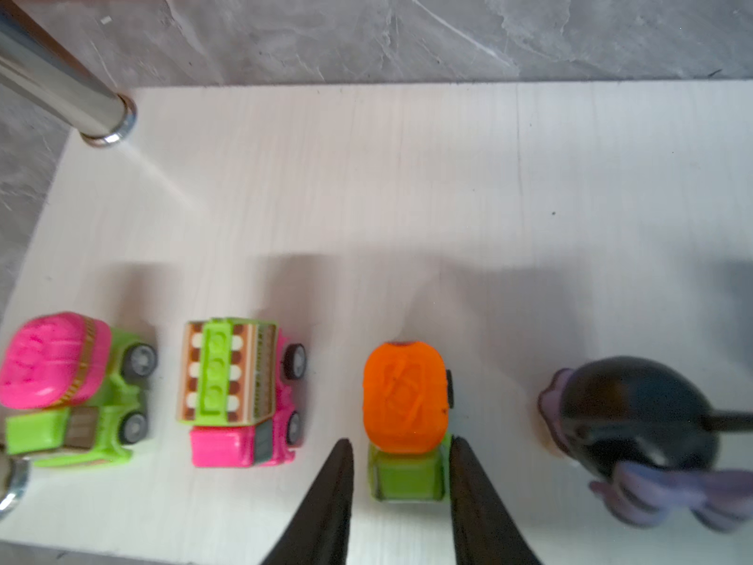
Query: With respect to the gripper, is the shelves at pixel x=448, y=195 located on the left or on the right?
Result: It's right for the shelves at pixel x=448, y=195.
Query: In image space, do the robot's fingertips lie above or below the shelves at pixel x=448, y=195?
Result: In the frame, the robot's fingertips are below the shelves at pixel x=448, y=195.
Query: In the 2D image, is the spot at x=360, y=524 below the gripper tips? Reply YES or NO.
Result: YES.
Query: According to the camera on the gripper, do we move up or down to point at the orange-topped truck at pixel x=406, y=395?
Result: Up, in the camera frame.
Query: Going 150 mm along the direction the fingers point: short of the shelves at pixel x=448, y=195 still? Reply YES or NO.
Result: NO
